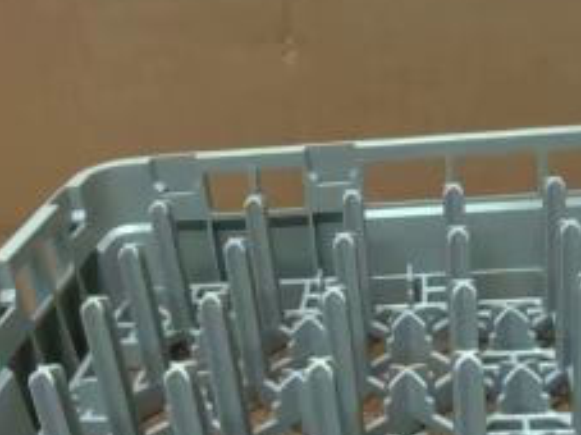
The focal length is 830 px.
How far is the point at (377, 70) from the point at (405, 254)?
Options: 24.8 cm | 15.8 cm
15.8 cm
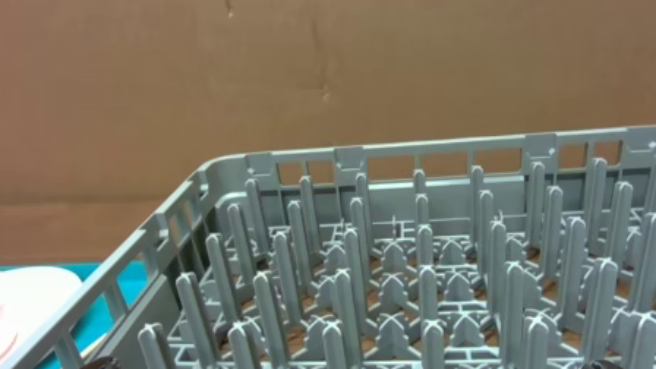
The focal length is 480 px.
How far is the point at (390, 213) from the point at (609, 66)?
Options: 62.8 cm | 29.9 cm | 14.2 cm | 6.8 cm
29.9 cm
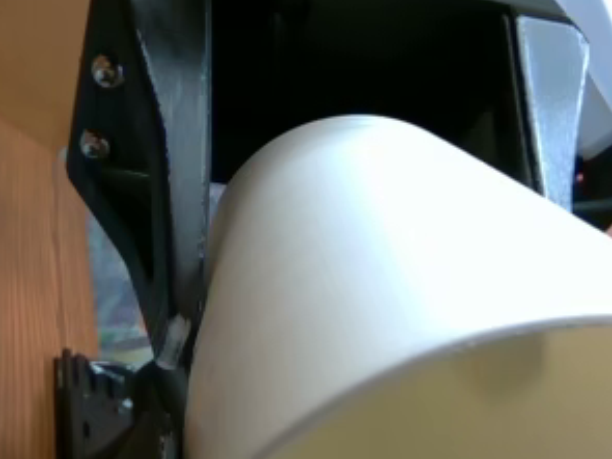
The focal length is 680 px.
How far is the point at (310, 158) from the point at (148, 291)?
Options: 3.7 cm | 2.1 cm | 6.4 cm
3.7 cm
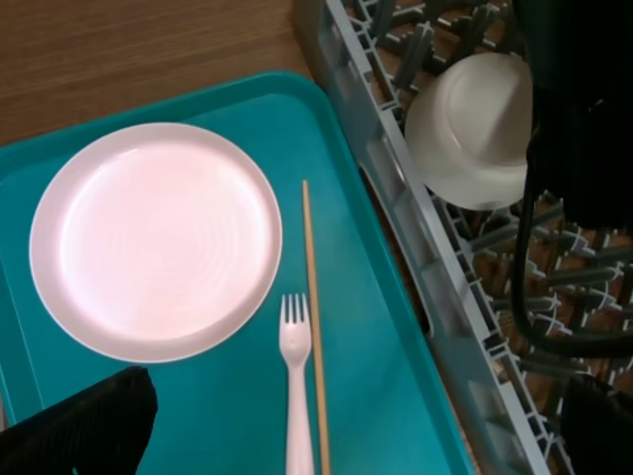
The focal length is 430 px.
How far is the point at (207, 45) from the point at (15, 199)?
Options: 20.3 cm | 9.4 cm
20.3 cm
